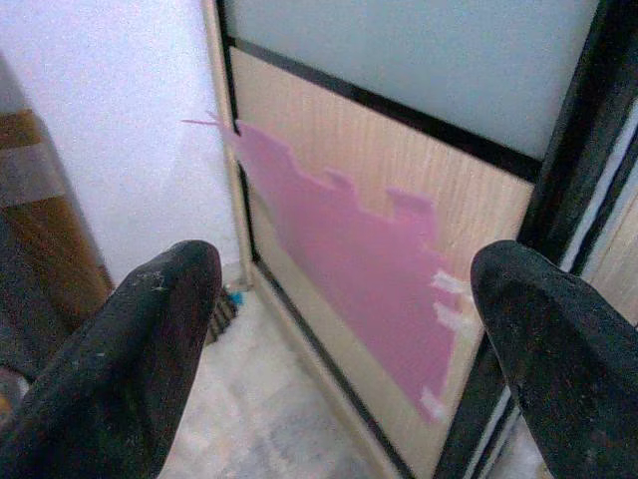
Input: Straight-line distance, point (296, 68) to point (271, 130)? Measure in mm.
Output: 161 millimeters
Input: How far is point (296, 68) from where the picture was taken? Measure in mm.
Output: 596 millimeters
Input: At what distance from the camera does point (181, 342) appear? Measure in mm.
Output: 77 millimeters
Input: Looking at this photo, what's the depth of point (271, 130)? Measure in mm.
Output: 738 millimeters
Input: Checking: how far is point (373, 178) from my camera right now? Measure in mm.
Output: 487 millimeters
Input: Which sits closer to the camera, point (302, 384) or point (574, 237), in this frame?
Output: point (574, 237)
